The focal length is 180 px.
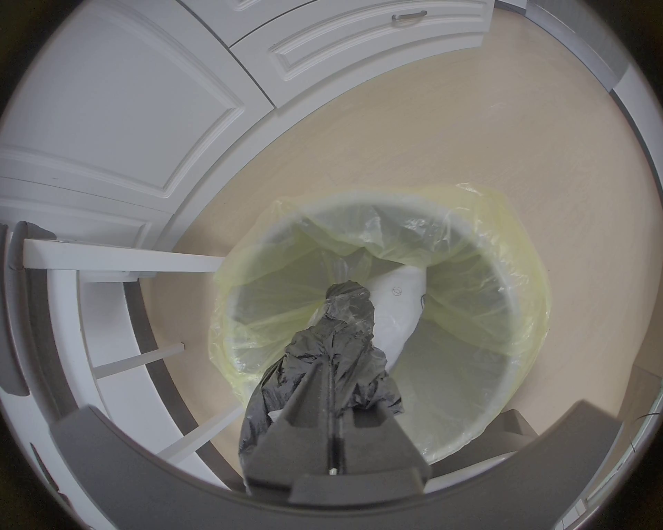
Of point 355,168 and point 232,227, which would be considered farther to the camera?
point 232,227

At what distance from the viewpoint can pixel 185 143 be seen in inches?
10.61

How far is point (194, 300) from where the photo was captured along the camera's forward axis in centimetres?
49.2

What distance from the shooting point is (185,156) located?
11.66 inches

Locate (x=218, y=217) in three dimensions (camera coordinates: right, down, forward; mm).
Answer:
(-334, -143, 465)

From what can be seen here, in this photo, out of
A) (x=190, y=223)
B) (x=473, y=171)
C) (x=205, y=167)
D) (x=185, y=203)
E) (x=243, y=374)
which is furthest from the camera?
(x=190, y=223)

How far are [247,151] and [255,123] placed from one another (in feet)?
0.282

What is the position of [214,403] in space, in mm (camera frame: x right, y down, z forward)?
(-429, 505, 477)

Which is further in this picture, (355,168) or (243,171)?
(243,171)

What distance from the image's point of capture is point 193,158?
1.031 ft

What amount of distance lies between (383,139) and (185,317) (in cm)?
80.3

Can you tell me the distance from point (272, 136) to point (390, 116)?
0.995 feet

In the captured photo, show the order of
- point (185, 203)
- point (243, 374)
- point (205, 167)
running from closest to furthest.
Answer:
1. point (243, 374)
2. point (205, 167)
3. point (185, 203)

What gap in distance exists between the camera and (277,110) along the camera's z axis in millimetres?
331

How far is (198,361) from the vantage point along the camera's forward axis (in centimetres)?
49.2

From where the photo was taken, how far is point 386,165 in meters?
0.337

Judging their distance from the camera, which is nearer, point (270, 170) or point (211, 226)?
point (270, 170)

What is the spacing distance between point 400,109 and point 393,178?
0.194 m

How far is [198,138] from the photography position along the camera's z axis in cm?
28.0

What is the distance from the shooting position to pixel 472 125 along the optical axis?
0.906 ft

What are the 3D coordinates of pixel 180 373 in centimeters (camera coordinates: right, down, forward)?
(-64.1, 45.3, 53.8)

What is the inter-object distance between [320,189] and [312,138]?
14.8 centimetres

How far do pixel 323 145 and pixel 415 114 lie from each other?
9.25 inches
